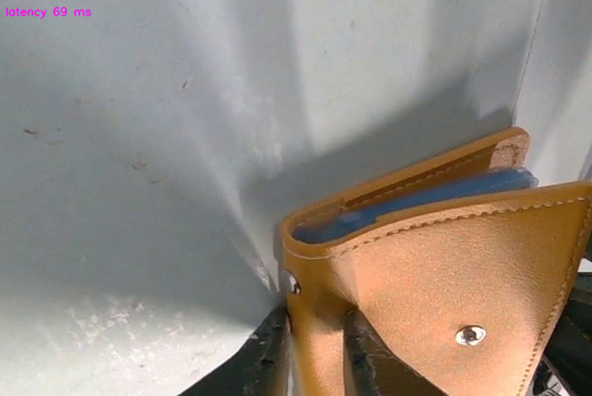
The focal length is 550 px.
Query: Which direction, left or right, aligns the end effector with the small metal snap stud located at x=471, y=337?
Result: Right.
